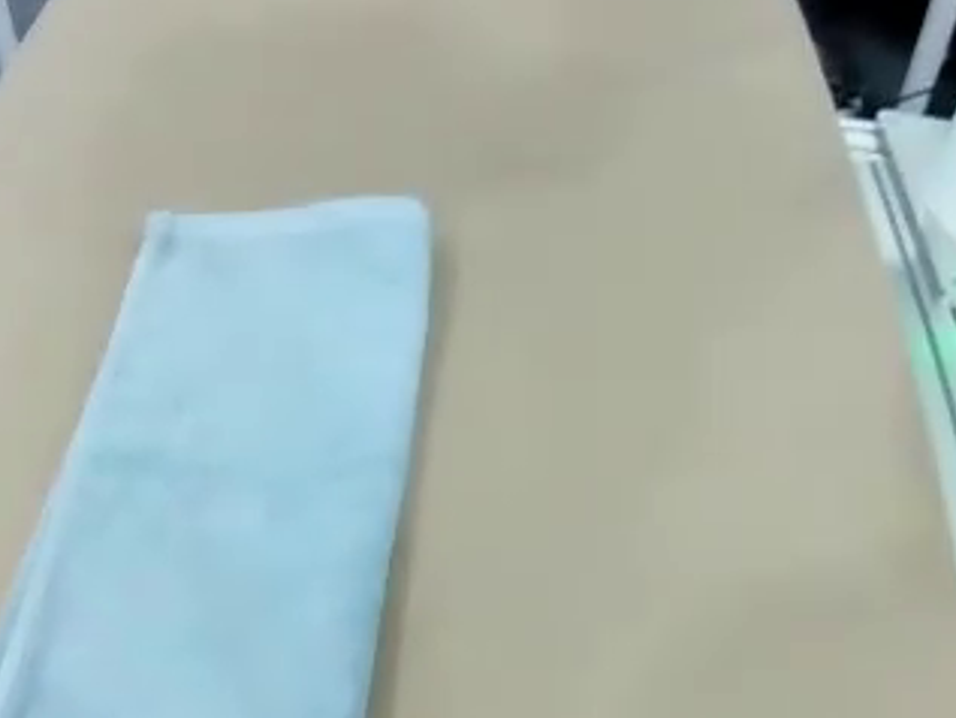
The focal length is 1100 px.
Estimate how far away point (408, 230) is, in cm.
60.9
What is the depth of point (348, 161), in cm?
65.6
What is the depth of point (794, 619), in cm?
47.1
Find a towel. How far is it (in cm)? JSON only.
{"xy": [185, 629], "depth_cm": 47.2}
